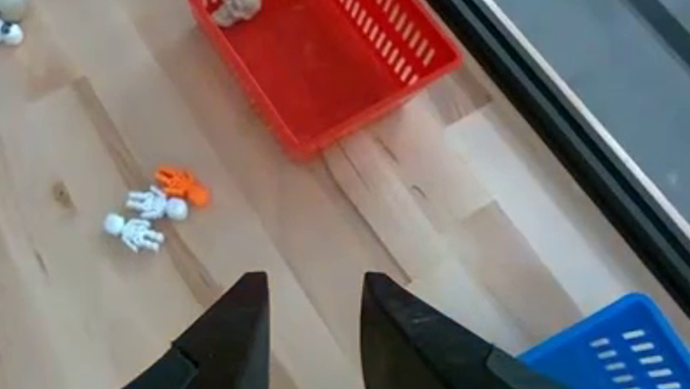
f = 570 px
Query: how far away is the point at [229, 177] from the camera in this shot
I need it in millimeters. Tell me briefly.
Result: Somewhere near 340 mm.
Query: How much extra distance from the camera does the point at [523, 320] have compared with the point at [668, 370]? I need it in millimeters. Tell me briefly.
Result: Close to 45 mm.
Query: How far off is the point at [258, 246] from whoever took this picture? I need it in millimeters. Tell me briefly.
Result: Approximately 328 mm.
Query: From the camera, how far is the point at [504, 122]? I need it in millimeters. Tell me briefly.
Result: Estimated at 384 mm.
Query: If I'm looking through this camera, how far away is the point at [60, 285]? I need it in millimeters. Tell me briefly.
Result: Depth: 300 mm.
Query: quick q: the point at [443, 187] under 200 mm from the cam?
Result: No
